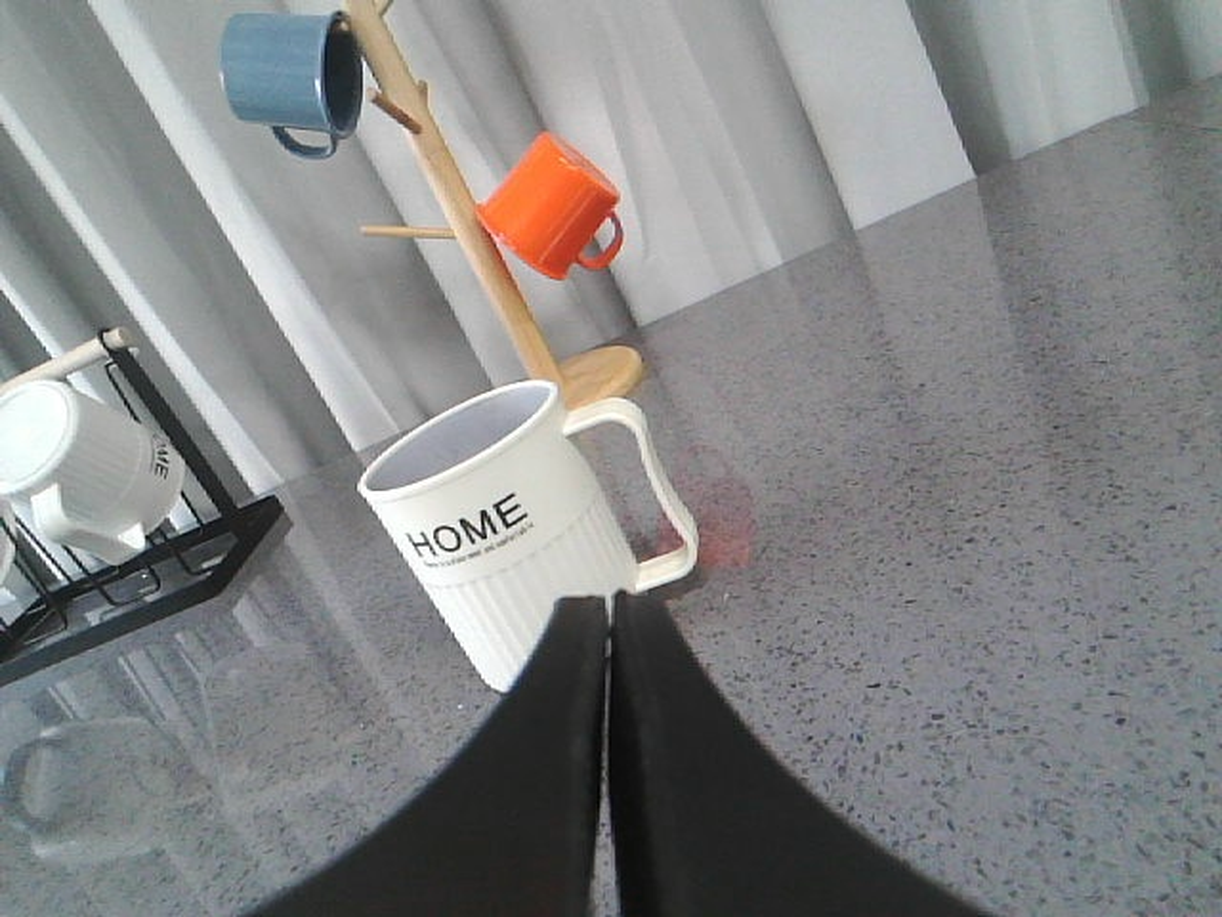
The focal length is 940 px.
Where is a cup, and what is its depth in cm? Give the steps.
Location: (554, 199)
Endpoints: (523, 259), (599, 170)
Apparent size = √((599 − 523)² + (259 − 170)²) = 117 px
True size ≈ 7.5 cm
Distance from the camera = focal length × true size / apparent size = 940 × 7.5 / 117 = 60.3 cm
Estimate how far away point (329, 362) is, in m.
0.78
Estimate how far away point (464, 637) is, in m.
0.35
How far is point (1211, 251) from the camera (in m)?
0.44
